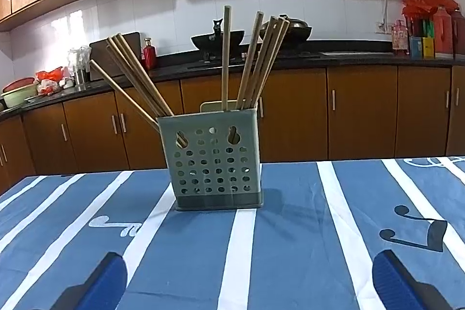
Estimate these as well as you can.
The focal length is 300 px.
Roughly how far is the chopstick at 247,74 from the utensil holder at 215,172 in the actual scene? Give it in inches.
5.6
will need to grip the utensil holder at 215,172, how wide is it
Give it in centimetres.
12.7
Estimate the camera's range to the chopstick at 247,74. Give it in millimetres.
325
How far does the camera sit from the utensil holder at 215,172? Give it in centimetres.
40.4
